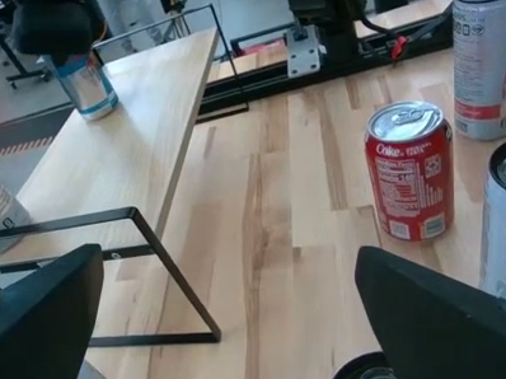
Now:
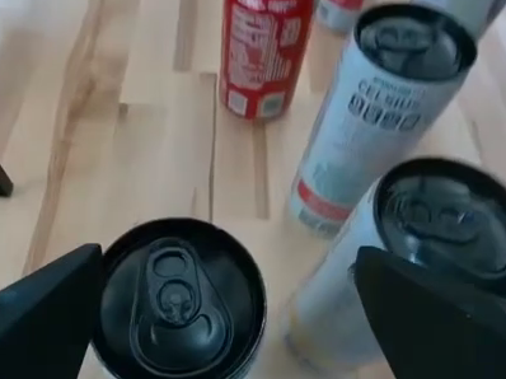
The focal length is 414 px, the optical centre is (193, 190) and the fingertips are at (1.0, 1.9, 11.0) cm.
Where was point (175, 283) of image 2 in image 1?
out of view
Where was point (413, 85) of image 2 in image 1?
out of view
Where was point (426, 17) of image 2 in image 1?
out of view
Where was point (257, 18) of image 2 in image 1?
[399, 163]
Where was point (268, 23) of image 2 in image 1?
[410, 164]
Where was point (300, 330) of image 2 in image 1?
out of view
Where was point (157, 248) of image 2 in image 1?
[368, 377]
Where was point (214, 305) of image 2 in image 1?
out of view
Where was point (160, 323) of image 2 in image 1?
out of view
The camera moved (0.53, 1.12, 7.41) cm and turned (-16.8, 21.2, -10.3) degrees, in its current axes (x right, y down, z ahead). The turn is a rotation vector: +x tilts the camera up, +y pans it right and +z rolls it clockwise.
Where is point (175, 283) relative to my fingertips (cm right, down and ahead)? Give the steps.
In image 1: out of view, so can't triangulate
Depth by eye: about 12.4 cm
Right of the camera = (x - centre x) * depth / focal length = (175 - 193) * 12.4 / 414 = -0.5 cm
Down from the camera = (y - centre y) * depth / focal length = (283 - 190) * 12.4 / 414 = 2.8 cm
From the fingertips = (right, down, depth) - fingertips = (-0.5, 2.8, 12.4) - (1.0, 1.9, 11.0) = (-1.5, 0.9, 1.4) cm
Is that point where the fingertips would close? maybe
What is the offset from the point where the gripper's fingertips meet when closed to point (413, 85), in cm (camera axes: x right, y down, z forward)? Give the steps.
In image 1: out of view, so can't triangulate
Depth by eye: about 17.6 cm
Right of the camera: about 9.5 cm
Down from the camera: about -4.5 cm
From the fingertips = (right, down, depth) - fingertips = (9.5, -4.5, 17.6) - (1.0, 1.9, 11.0) = (8.5, -6.4, 6.6) cm
Is that point where the fingertips would close? no
